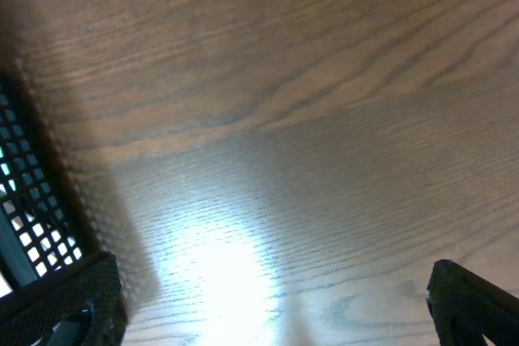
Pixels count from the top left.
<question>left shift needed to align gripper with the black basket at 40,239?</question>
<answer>Yes.</answer>
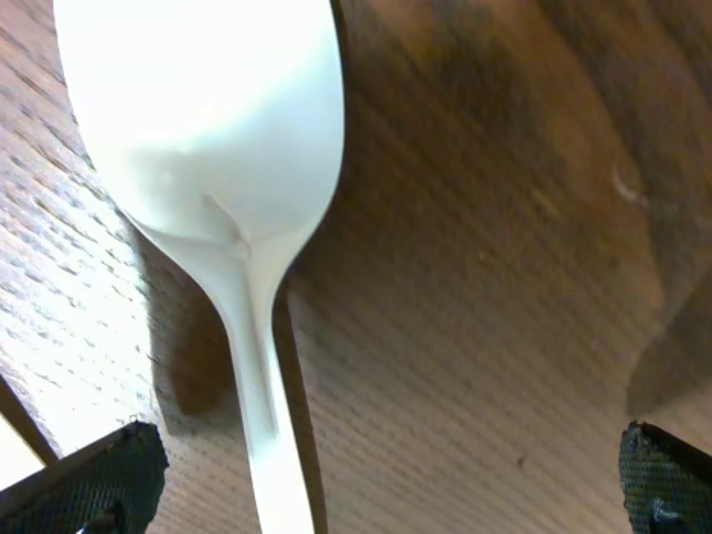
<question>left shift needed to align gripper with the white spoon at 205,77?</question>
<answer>Yes.</answer>
